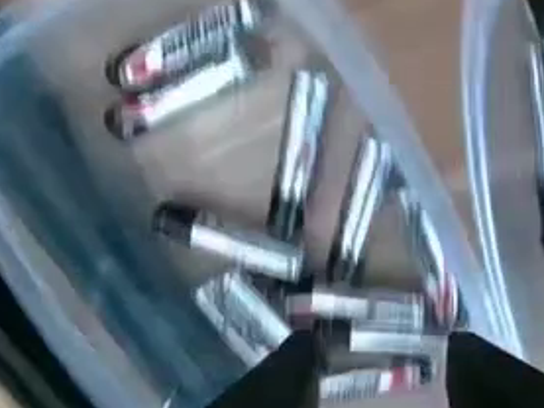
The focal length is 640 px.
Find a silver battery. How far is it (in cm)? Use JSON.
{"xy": [193, 44], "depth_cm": 14.8}
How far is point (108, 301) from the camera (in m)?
0.188
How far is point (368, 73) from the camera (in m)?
0.143
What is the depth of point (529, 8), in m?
0.131
